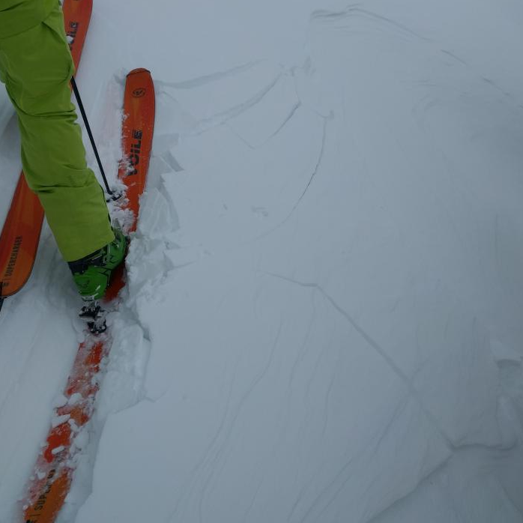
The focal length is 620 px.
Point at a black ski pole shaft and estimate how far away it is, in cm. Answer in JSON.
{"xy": [91, 135], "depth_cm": 190.3}
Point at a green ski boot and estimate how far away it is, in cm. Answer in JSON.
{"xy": [98, 267], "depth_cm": 167.3}
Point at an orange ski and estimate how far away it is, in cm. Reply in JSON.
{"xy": [94, 345], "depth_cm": 165.5}
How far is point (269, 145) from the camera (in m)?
2.172
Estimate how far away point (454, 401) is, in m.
1.698
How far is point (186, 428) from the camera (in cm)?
149.3
